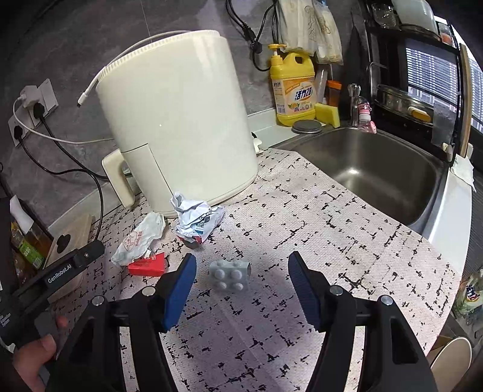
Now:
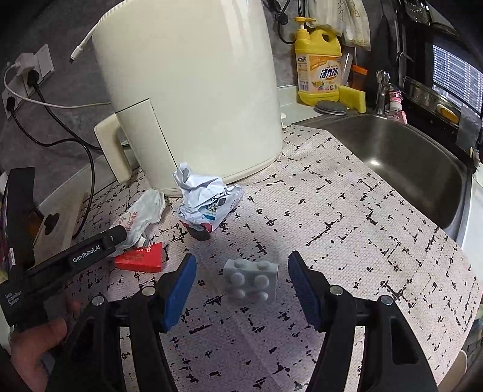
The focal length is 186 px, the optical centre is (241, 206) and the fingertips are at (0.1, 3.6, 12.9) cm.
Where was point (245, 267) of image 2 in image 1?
[224, 265]
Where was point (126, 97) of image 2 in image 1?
[128, 139]
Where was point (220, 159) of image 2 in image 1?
[206, 186]
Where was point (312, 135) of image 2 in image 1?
[283, 158]
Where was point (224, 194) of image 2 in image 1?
[208, 213]
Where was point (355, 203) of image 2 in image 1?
[317, 212]
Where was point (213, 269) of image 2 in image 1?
[203, 270]
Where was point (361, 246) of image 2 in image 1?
[320, 246]
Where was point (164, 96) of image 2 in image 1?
[159, 136]
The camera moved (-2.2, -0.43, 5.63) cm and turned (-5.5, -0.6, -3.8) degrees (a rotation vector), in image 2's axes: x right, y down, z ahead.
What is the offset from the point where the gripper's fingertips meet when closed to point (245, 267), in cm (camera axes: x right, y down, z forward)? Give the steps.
In image 1: (224, 265)
Lens distortion: small
Corrected for the turn = (224, 265) rotated by (5.5, 0.6, 3.8) degrees = (223, 245)
Disparity in x = 223 − 245 = -22 px
Pixels from centre = 223 − 241 = -18 px
Depth = (focal length × move right − pixels from centre × move ahead) ÷ disparity = (186 × (-2.2) − (-18) × 5.63) ÷ (-22) = (-409.2 − (-101.34)) ÷ (-22) = -307.86 ÷ (-22) = 14.0 cm
Right of the camera ≈ 0.3 cm
Down from the camera ≈ 4.8 cm
From the fingertips = (right, down, depth) − fingertips = (0.3, 4.8, 14.0) − (0.1, 3.6, 12.9) = (0.2, 1.2, 1.1) cm
If I closed now, would that point be between the fingertips? maybe
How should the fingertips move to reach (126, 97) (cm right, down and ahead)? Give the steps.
In image 1: (128, 139)
Lens distortion: too large to triangulate
Estimated depth ≈ 13.1 cm
Right of the camera ≈ -11.2 cm
Down from the camera ≈ -10.7 cm
From the fingertips = (right, down, depth) − fingertips = (-11.2, -10.7, 13.1) − (0.1, 3.6, 12.9) = (-11.3, -14.3, 0.2) cm
If I closed now, would that point be between the fingertips? no
